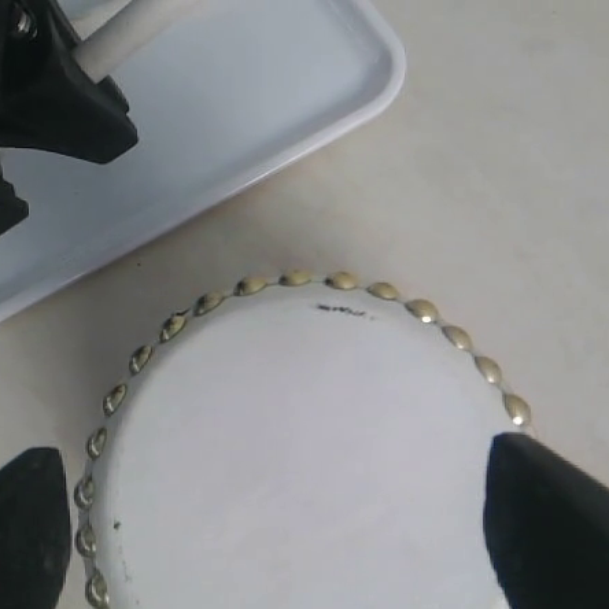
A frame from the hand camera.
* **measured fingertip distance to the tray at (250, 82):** 25.5 cm
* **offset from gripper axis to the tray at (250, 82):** 0.6 cm to the left; 5.8 cm up
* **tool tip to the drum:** 5.0 cm
